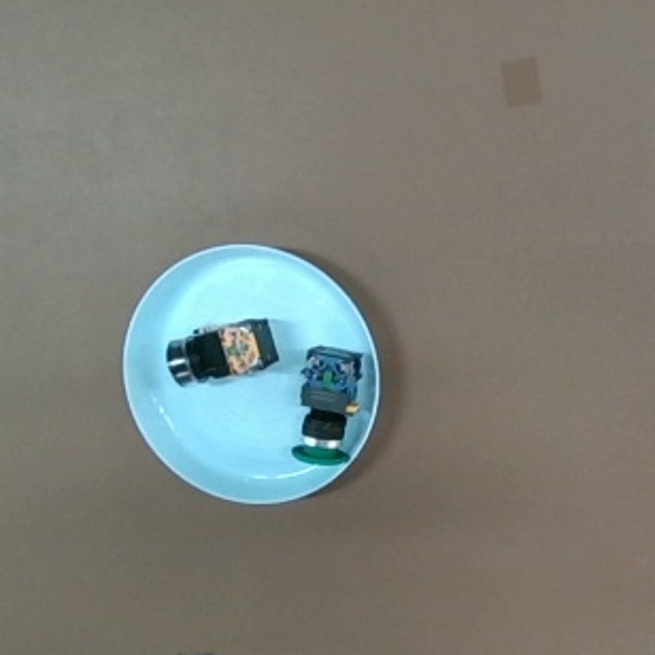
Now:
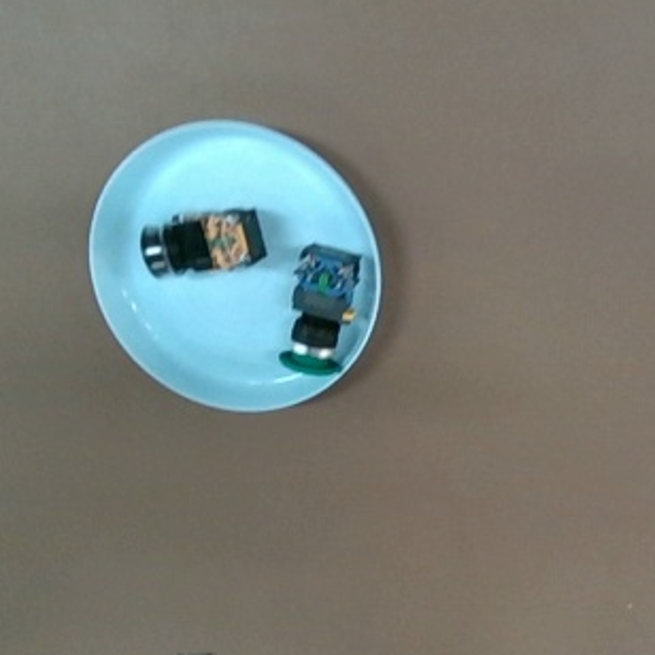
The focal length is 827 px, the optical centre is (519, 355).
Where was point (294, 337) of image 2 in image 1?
[304, 431]
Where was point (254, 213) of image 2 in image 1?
[265, 322]
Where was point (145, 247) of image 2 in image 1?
[171, 359]
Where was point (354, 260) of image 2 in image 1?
[355, 358]
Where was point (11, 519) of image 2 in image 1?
[56, 623]
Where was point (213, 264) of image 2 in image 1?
[230, 370]
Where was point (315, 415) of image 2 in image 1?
[328, 504]
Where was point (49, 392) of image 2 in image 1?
[90, 499]
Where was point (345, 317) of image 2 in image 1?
[349, 410]
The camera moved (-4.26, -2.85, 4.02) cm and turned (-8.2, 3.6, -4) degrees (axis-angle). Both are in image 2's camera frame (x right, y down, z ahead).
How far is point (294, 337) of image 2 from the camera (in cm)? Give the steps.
In image 1: (304, 431)
Lens distortion: small
Corrected for the turn = (304, 431) rotated by (8.2, -3.6, 4) degrees = (247, 295)
Shift in x = 247 - 294 = -47 px
Pixels from centre = 247 - 519 = -272 px
Depth = (focal length * move right - pixels from centre * move ahead) / shift = (827 * (-4.26) - (-272) * 4.02) / (-47) = (-3523.02 - (-1093.44)) / (-47) = -2429.58 / (-47) = 51.7 cm
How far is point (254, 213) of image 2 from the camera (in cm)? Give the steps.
In image 1: (265, 322)
Lens distortion: small
Corrected for the turn = (265, 322) rotated by (8.2, -3.6, 4) degrees = (209, 180)
Shift in x = 209 - 254 = -45 px
Pixels from centre = 209 - 519 = -310 px
Depth = (focal length * move right - pixels from centre * move ahead) / shift = (827 * (-4.26) - (-310) * 4.02) / (-45) = (-3523.02 - (-1246.2)) / (-45) = -2276.82 / (-45) = 50.6 cm
